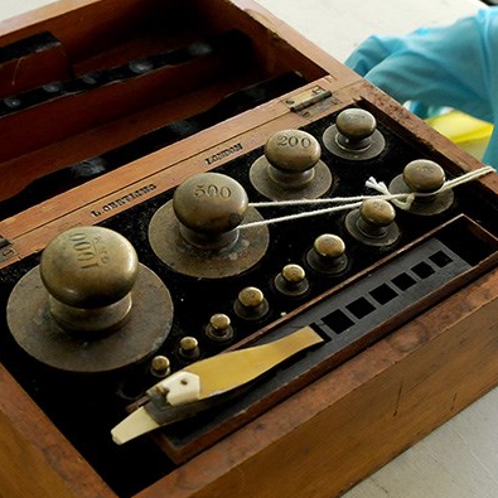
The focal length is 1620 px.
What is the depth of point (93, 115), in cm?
68.3
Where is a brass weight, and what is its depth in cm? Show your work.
Position in the image: (90, 304)
Edge pixels: (6, 305), (172, 304)
Size in the image = √((172 - 6)² + (305 - 304)²) = 166 px
Physical size ≈ 5.5 cm
Distance from the camera = focal length × physical size / size in the image = 1620 × 5.5 / 166 = 53.7 cm
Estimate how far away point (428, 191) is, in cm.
59.4
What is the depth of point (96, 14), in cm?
70.1
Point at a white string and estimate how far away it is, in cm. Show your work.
Position in the image: (356, 199)
Edge pixels: (237, 227), (494, 169)
Size in the image = √((494 - 237)² + (227 - 169)²) = 263 px
Physical size ≈ 9.7 cm
Distance from the camera = focal length × physical size / size in the image = 1620 × 9.7 / 263 = 59.7 cm
